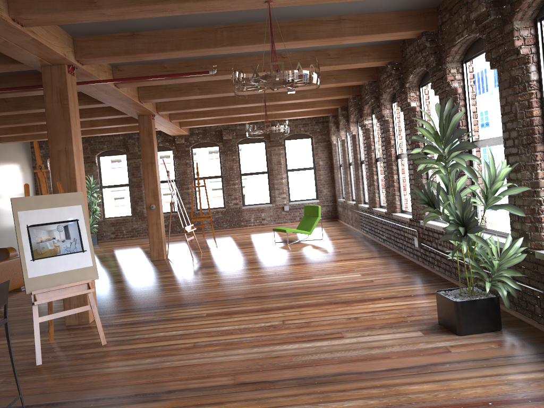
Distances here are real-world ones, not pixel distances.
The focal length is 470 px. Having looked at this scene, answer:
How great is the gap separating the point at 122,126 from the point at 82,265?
8617 mm

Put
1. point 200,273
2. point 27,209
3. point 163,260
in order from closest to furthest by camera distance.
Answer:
point 27,209, point 200,273, point 163,260

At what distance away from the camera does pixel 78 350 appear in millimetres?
4645

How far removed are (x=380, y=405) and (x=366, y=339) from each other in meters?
1.22

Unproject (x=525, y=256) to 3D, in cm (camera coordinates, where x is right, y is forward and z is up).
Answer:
(221, 411, -65)

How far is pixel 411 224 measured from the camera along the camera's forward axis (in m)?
7.49

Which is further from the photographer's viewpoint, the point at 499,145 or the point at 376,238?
the point at 376,238

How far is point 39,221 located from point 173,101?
5.65 metres

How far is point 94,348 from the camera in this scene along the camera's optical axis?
4.68 meters

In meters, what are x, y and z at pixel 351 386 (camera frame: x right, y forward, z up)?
(0.57, 3.35, -1.46)

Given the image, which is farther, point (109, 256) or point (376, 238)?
point (109, 256)

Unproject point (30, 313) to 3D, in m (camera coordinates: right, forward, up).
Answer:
(-3.26, 6.33, -1.77)

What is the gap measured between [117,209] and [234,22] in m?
10.7

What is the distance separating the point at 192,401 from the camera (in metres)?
3.34

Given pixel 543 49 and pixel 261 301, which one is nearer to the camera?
pixel 543 49

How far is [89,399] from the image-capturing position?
11.6 ft

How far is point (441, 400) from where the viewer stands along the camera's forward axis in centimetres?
304

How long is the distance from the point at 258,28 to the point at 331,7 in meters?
0.88

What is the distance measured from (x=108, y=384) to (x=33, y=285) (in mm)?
1364

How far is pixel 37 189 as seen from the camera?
14669 millimetres

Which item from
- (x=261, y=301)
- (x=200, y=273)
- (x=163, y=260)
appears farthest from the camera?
(x=163, y=260)

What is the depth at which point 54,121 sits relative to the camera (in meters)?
5.54

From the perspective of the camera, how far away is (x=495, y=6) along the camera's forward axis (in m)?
4.20
